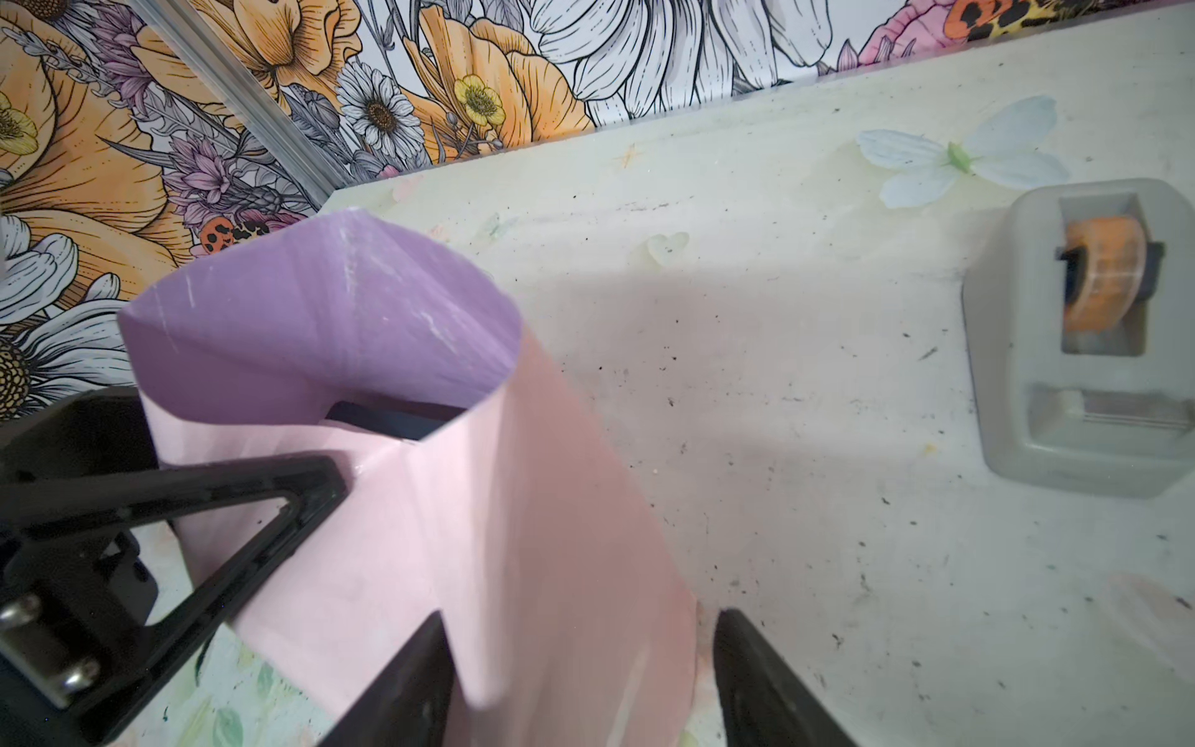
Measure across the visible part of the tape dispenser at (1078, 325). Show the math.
Real size: about 12.2 cm
Edge pixels: (1078, 184), (1078, 490)
Size in pixels = 490 - 184 = 306 px
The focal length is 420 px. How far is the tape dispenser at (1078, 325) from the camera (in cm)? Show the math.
Distance from the camera = focal length * real size / size in pixels = 420 * 12.2 / 306 = 16.7 cm
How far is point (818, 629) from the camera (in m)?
0.180
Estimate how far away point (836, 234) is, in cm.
27.5
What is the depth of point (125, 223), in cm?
51.7
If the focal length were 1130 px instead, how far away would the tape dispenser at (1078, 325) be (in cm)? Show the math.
Distance from the camera = focal length * real size / size in pixels = 1130 * 12.2 / 306 = 45.1 cm
